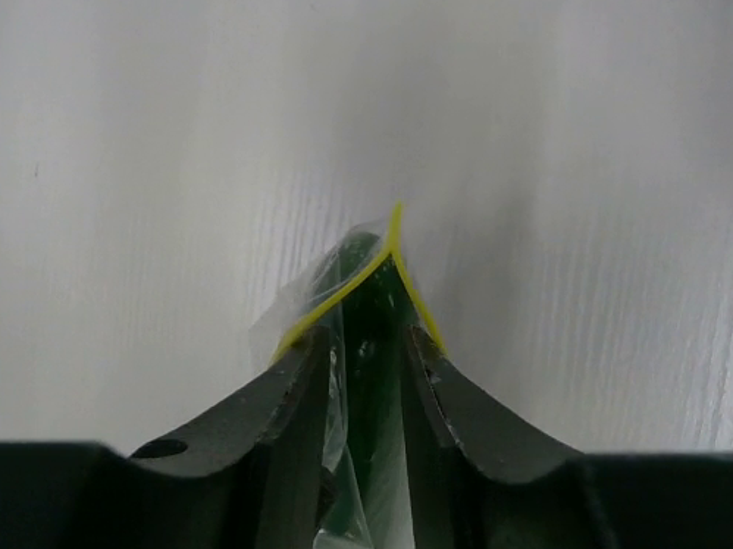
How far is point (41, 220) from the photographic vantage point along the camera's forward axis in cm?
31.2

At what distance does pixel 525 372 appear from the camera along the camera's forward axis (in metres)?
0.22

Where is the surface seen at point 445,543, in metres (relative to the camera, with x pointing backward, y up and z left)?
(-0.070, -0.032, -0.010)

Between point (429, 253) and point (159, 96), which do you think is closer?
point (429, 253)

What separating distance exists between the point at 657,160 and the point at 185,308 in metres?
0.21

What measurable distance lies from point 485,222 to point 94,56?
21.7 centimetres

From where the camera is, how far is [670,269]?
194 millimetres

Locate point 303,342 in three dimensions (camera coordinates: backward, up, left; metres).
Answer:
(-0.129, -0.015, 0.014)

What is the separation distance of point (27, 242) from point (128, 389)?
0.339 ft

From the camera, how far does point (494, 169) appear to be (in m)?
0.21

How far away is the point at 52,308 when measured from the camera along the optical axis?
12.36 inches

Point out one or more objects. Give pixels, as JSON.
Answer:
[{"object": "fake food", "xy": [375, 291]}]

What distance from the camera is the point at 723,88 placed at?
0.18m

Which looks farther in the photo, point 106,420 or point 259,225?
point 106,420

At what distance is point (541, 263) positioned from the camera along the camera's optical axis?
8.30 inches

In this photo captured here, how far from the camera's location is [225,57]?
0.26 meters

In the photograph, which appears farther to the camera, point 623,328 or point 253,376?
point 253,376

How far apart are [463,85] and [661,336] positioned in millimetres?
116
